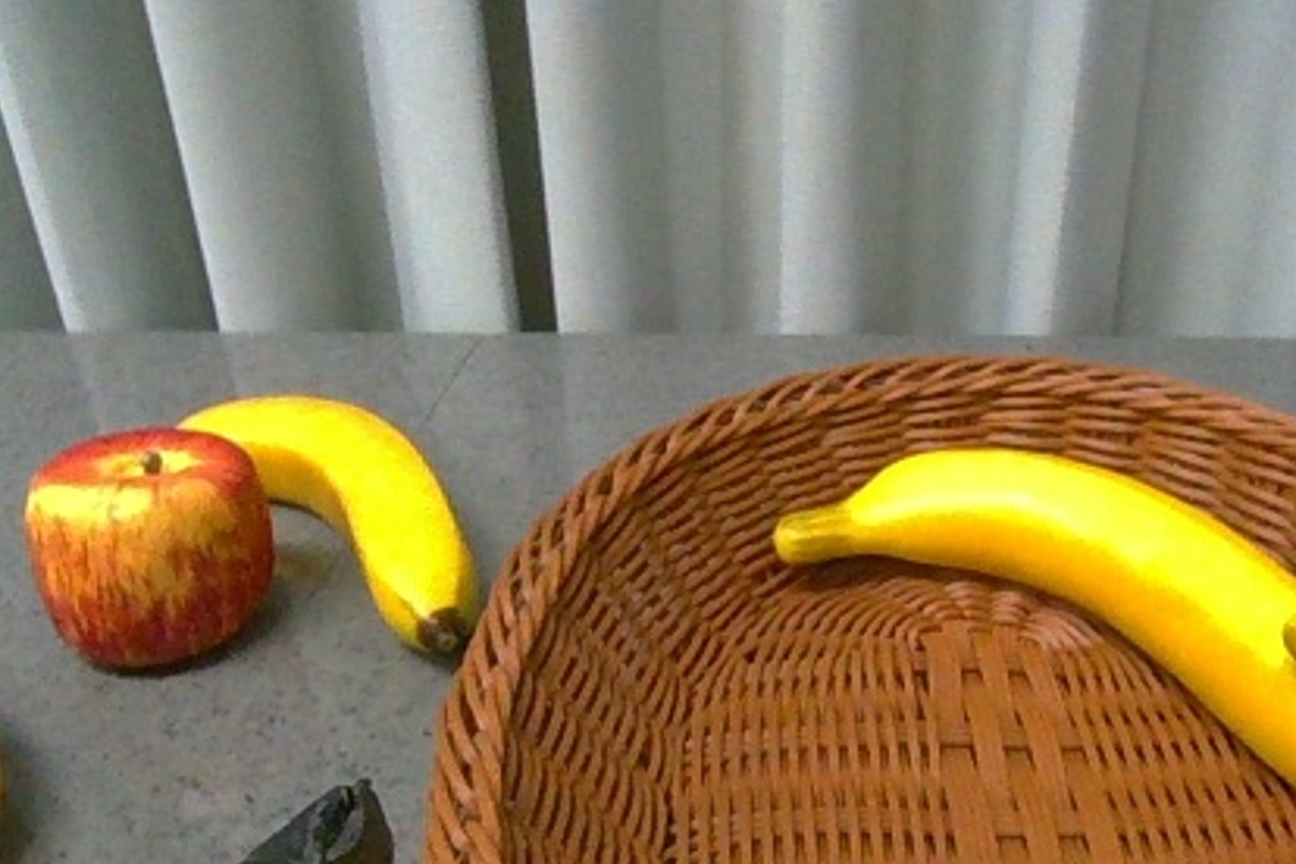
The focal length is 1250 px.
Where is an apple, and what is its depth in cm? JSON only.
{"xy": [148, 521], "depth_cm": 35.6}
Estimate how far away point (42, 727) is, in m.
0.356
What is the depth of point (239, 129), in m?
0.589
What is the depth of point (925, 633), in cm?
36.9
